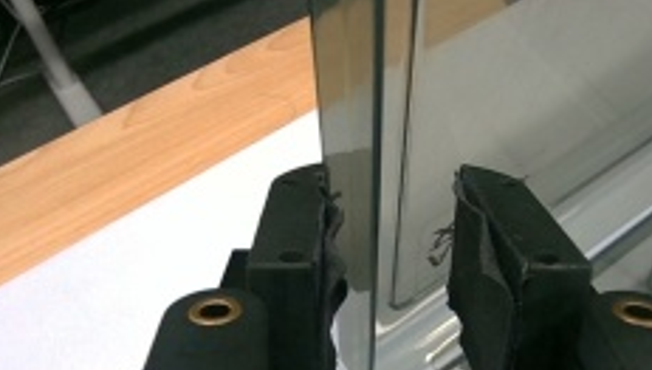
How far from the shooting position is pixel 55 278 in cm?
22.3

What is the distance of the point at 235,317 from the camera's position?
7.2 centimetres

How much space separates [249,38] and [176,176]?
139.7cm

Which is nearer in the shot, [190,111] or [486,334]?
[486,334]

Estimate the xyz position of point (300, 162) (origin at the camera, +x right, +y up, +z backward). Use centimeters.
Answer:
(-1.0, 0.9, -24.8)

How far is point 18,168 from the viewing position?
0.30 m

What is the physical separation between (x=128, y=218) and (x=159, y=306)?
47mm

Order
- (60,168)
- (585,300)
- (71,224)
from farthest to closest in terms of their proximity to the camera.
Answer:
(60,168)
(71,224)
(585,300)

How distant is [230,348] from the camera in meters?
0.07

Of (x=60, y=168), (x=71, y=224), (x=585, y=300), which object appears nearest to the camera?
(x=585, y=300)

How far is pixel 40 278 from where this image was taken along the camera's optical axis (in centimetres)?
22.4

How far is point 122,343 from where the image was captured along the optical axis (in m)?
0.20

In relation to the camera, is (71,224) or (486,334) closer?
(486,334)

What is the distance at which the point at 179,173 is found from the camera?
28.6 centimetres

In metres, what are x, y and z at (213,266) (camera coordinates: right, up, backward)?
(-0.040, -0.029, -0.217)

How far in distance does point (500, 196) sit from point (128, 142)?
0.25 metres

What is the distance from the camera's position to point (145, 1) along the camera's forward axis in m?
1.85

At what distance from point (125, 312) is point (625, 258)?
0.16 metres

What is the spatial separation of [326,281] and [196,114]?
243 millimetres

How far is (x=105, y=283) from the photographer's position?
218 mm

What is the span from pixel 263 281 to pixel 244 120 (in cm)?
23.6

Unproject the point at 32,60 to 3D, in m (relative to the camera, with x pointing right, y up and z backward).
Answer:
(-0.753, 0.315, -1.639)

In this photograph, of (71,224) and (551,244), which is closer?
(551,244)
